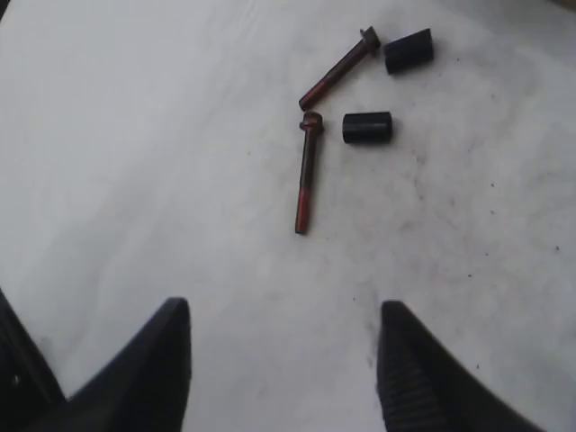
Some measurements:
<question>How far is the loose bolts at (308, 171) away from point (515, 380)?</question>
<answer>17.0 centimetres</answer>
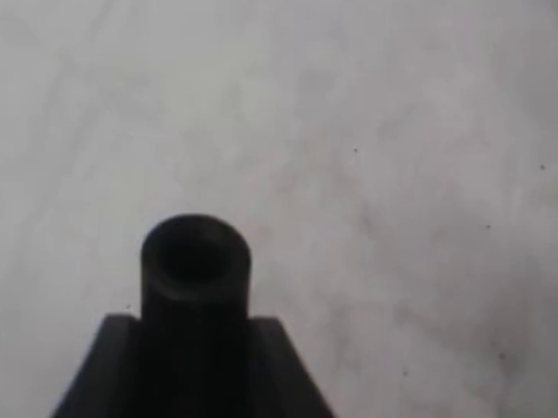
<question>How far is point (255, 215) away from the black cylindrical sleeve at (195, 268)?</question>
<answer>15.3 centimetres</answer>
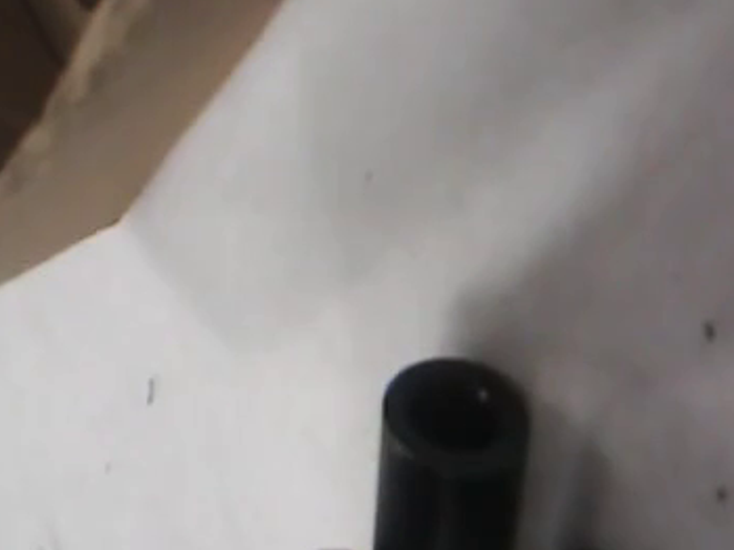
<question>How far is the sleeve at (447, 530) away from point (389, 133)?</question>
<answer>4.0 centimetres</answer>
